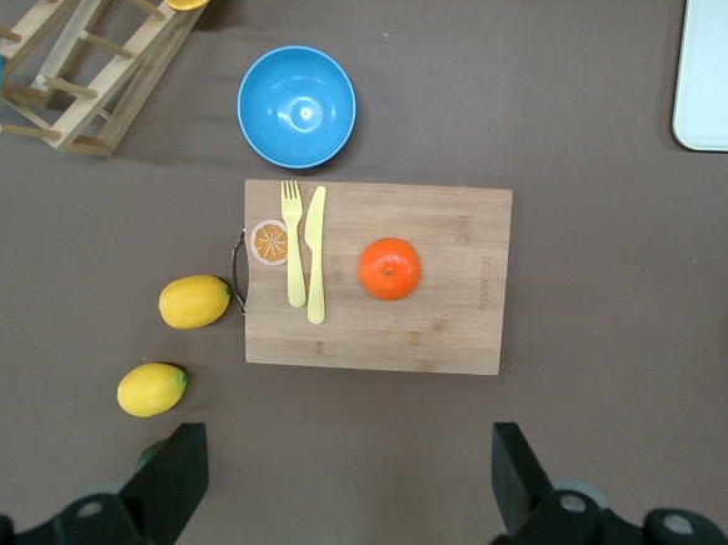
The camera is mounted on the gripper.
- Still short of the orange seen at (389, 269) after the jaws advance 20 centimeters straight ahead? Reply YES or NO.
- YES
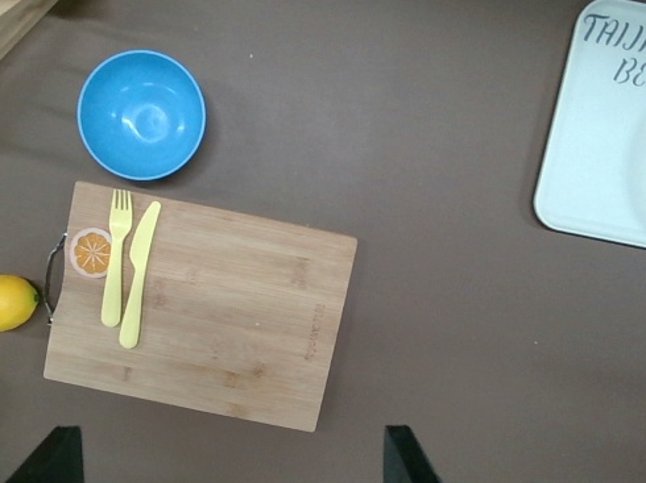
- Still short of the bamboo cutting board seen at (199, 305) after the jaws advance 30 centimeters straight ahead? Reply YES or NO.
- YES
